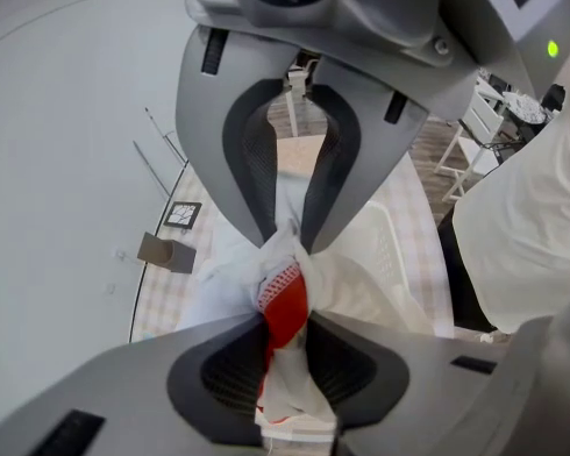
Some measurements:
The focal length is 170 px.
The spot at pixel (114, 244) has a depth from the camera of 105.0 cm.
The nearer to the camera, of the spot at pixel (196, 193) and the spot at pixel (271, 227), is the spot at pixel (271, 227).
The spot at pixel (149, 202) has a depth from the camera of 136.1 cm.
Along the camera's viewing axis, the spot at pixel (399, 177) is 52.9 cm out.
